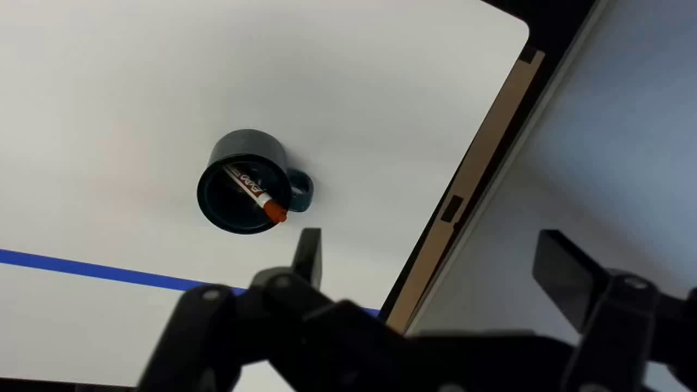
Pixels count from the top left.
In the real scene, the marker near (x=253, y=189) and the dark teal cup near (x=248, y=144) are separated by 52mm, point to point.
The z-distance from the camera to the white desk near (x=381, y=125) is 527mm.
The distance from the camera to the surface at (x=556, y=198) is 1237mm.
The distance from the camera to the dark teal cup near (x=248, y=144) comes out to 453mm.
The marker near (x=253, y=189) is at a depth of 458mm.
Comparing the surface at (x=605, y=42) with the surface at (x=437, y=175), the object at greater depth is the surface at (x=605, y=42).
Of the surface at (x=364, y=291) and the surface at (x=593, y=179), the one farther from the camera is the surface at (x=593, y=179).
